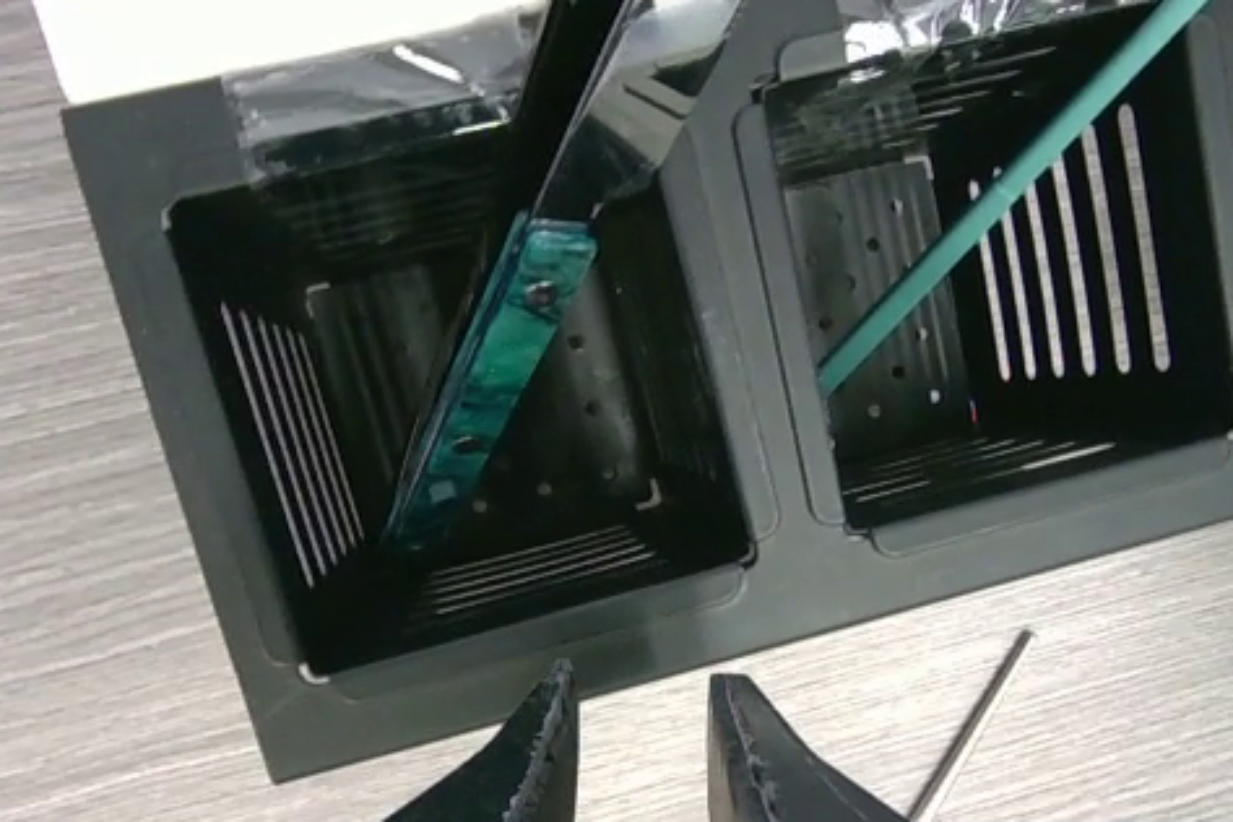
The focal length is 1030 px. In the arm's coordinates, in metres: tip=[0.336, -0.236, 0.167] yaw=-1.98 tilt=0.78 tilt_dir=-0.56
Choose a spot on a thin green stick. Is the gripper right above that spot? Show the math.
Thin green stick: pixel (945, 256)
Going straight down, the gripper lands at: (633, 657)
Gap right in the image ≈ 0.068 m
Gap up in the image ≈ 0.073 m
Image right, in the arm's axes = (cos(yaw), sin(yaw)) = (cos(-1.98), sin(-1.98)) = (-0.398, -0.917)
Image up, in the arm's axes = (-sin(yaw), cos(yaw)) = (0.917, -0.398)
Move = gap right * image right + gap up * image up = 0.068 * (-0.398, -0.917) + 0.073 * (0.917, -0.398) = (0.040, -0.091) m
Goal = tip + move = (0.336, -0.236) + (0.040, -0.091) = (0.376, -0.327) m
Distance to move = sqrt(0.040^2 + (-0.091)^2) = 0.099 m
Lined up (within 0.02 m)? 0.099 >= 0.02, so no
